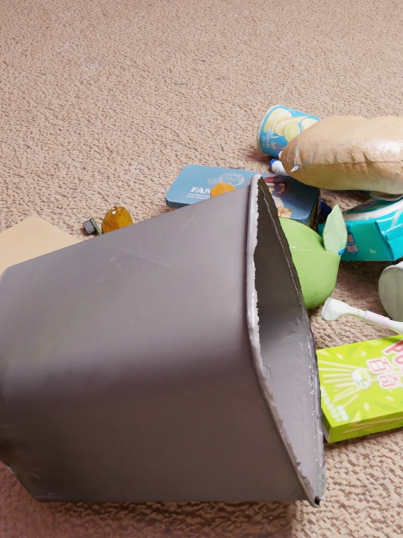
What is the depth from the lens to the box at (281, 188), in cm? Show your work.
Edges: (170, 186), (318, 205)
Physical span across the line of sight ≈ 17.4 cm
Apparent span = √((318 − 170)² + (205 − 186)²) = 149 px
Focal length ≈ 680 px
Distance from the camera = focal length × physical span / apparent span = 680 × 17.4 / 149 = 79.4 cm
